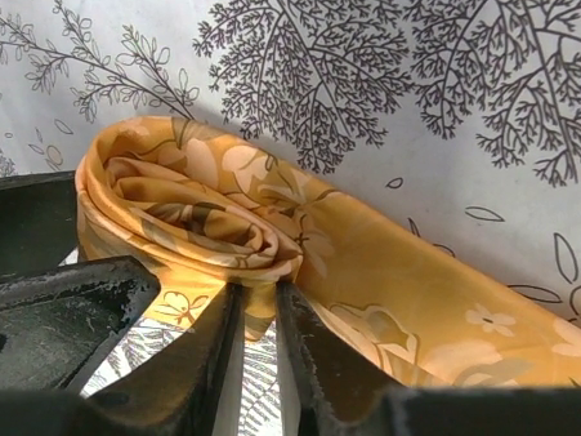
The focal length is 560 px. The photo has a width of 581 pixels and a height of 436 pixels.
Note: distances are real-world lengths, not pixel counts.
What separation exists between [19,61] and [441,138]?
13.5 centimetres

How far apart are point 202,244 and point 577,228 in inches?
3.09

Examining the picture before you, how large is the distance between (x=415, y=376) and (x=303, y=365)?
0.050 m

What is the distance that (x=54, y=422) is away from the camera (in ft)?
0.104

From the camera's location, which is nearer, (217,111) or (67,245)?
(217,111)

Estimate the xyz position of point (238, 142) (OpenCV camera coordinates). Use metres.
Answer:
(-0.013, -0.018, 0.136)

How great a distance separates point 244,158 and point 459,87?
53 millimetres

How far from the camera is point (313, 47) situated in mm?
119

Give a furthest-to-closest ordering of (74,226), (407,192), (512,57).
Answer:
(74,226), (407,192), (512,57)

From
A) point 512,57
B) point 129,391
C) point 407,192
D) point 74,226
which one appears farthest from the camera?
point 74,226

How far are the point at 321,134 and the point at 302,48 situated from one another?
0.019 m

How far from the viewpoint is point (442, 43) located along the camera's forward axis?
10.5 centimetres

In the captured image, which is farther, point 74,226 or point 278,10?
point 74,226

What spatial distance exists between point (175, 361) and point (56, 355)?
52mm

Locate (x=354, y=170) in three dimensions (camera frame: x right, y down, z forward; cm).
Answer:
(1.4, -1.1, 12.7)

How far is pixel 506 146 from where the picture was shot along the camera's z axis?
108 mm

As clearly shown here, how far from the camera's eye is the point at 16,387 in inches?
4.99

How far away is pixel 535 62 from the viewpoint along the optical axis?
0.099 metres

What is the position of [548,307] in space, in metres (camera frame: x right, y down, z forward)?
(0.053, 0.019, 0.118)

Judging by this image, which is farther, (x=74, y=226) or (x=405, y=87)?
(x=74, y=226)

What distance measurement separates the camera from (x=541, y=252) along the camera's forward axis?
4.47 inches

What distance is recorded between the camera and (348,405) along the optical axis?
0.237 feet

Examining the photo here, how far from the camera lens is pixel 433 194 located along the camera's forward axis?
0.120m
